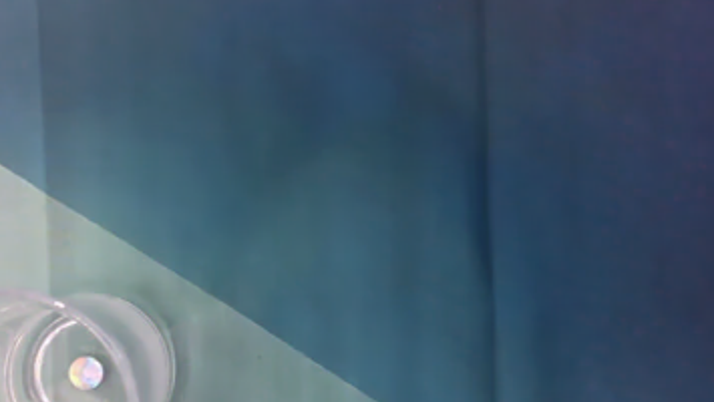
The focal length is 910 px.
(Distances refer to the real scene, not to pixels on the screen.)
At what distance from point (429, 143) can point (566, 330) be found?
0.105 m

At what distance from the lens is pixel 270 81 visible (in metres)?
0.412

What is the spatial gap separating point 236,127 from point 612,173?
6.77 inches

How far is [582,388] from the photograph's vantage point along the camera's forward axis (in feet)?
1.356

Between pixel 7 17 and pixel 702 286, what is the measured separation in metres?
0.336

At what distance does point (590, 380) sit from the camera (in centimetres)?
41.4

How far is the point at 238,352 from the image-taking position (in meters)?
0.405

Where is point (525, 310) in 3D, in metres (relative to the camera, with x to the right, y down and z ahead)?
(0.077, 0.050, 0.413)

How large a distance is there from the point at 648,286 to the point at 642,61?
0.102m

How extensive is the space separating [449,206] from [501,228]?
0.085ft

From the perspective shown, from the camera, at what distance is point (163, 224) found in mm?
406

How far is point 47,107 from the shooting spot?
1.331ft

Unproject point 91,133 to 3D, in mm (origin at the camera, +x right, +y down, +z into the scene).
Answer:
(-119, -30, 406)

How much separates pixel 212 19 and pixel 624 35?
18.7 centimetres

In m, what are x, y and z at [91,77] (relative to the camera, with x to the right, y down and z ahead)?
(-0.119, -0.055, 0.407)

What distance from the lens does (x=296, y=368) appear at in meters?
0.406

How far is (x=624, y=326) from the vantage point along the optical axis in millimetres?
416

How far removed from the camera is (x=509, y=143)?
41.7cm
